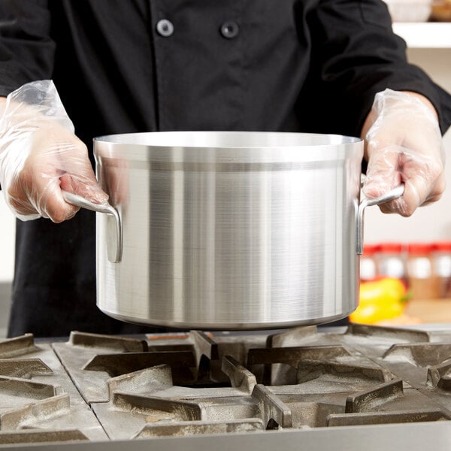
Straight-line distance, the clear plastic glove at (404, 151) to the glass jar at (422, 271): 1.07 metres.
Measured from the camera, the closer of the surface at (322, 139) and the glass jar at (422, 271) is the surface at (322, 139).
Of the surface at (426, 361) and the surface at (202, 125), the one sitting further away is the surface at (202, 125).
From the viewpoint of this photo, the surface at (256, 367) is 1.21 metres away.
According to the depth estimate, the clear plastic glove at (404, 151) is 1.26 metres from the camera.
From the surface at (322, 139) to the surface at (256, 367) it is 0.22 metres.
